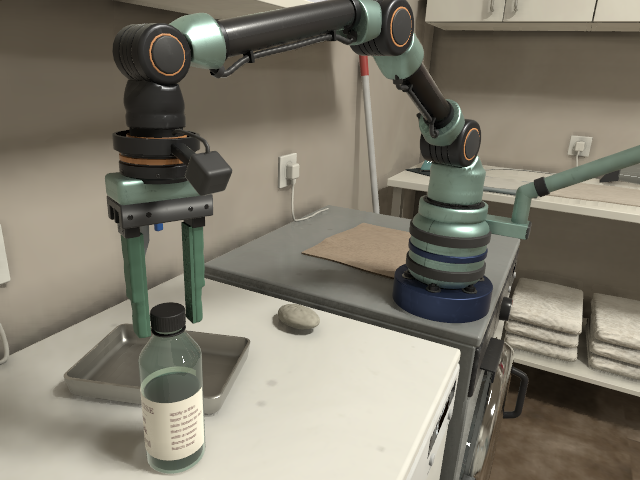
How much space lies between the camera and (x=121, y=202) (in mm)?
388

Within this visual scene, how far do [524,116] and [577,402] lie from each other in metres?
1.25

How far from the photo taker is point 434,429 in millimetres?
628

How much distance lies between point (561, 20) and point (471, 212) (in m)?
1.35

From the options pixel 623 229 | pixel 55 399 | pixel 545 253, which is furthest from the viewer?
pixel 545 253

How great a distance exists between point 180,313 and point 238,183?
27.35 inches

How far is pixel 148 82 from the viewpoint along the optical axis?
0.38 meters

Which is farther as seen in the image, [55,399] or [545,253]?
[545,253]

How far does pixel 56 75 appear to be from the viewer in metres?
0.69

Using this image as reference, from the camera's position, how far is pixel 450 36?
223.3cm

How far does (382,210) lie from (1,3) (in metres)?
1.63

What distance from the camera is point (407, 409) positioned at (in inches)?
23.81

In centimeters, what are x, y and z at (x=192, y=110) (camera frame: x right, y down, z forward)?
(-24.7, -25.0, 94.0)

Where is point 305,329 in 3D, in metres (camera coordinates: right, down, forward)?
(-0.023, 0.144, 0.781)

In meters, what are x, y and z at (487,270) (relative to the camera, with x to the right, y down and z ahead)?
(0.365, 0.066, 1.059)

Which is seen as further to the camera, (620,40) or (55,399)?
(620,40)

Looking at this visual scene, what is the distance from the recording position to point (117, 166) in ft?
2.65

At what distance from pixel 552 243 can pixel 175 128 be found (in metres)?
2.23

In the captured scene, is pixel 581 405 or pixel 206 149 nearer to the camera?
pixel 206 149

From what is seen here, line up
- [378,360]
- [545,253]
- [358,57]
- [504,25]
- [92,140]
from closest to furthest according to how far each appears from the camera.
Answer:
[378,360], [92,140], [358,57], [504,25], [545,253]

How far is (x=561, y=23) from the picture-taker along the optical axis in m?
1.78

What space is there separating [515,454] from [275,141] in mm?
1375

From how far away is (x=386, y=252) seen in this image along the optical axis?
3.697ft
